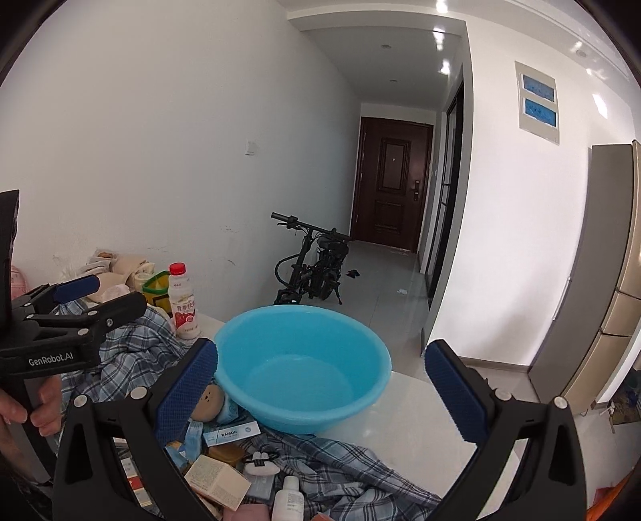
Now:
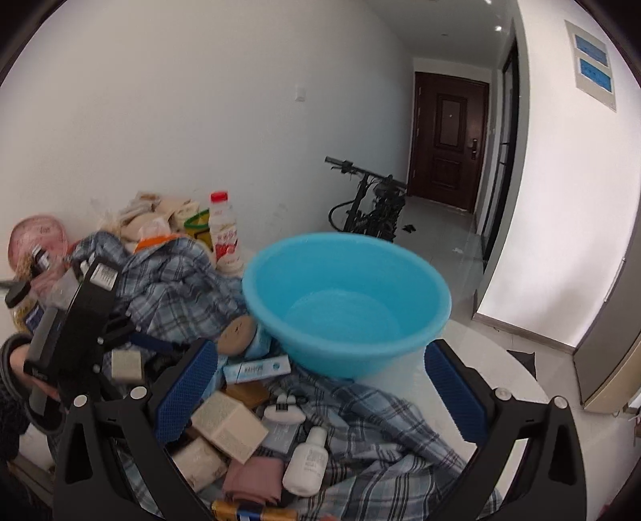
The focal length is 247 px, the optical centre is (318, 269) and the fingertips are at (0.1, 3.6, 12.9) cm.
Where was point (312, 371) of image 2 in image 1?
[278, 430]
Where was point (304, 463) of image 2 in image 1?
[286, 505]
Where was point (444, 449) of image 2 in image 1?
[399, 480]
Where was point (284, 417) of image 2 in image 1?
[262, 471]
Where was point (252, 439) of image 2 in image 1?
[239, 491]
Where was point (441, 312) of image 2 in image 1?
[383, 374]
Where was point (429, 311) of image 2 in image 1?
[373, 374]
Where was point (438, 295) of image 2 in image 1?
[380, 359]
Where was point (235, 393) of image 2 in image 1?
[216, 455]
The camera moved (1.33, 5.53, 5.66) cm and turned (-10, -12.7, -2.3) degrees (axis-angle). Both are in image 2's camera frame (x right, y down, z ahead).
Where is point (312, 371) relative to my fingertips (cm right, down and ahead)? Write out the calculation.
Same point in image 1: (278, 430)
Lens distortion: too large to triangulate
Depth ≈ 33.1 cm
Right of the camera ≈ -0.9 cm
Down from the camera ≈ 14.7 cm
From the fingertips = (right, down, depth) − fingertips = (-0.9, 14.7, 33.1) − (0.1, 3.6, 12.9) = (-1.0, 11.1, 20.2) cm
Would closing now pinch that exact spot? no
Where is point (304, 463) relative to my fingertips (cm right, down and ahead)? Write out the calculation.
Same point in image 1: (286, 505)
Lens distortion: too large to triangulate
Depth ≈ 19.2 cm
Right of the camera ≈ -1.4 cm
Down from the camera ≈ 19.7 cm
From the fingertips = (right, down, depth) − fingertips = (-1.4, 19.7, 19.2) − (0.1, 3.6, 12.9) = (-1.5, 16.1, 6.3) cm
Would closing now pinch that exact spot? no
